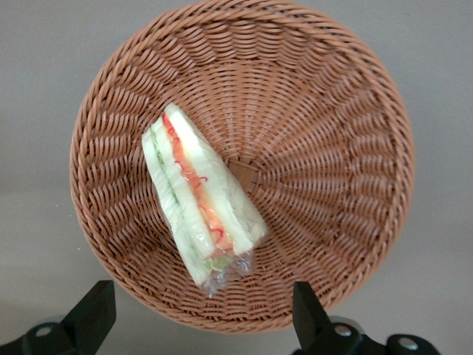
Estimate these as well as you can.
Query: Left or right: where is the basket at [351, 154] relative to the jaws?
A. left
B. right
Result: B.
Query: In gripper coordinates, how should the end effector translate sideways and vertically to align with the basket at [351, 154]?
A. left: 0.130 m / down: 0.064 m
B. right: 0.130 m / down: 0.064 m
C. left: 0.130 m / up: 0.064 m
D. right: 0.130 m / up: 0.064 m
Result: D.
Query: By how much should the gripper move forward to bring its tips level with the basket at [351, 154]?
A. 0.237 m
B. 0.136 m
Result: B.
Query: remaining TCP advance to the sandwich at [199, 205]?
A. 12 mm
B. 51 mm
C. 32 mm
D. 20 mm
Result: B.
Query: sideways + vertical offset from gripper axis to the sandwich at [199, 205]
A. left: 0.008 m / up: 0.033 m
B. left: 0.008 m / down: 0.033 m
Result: A.
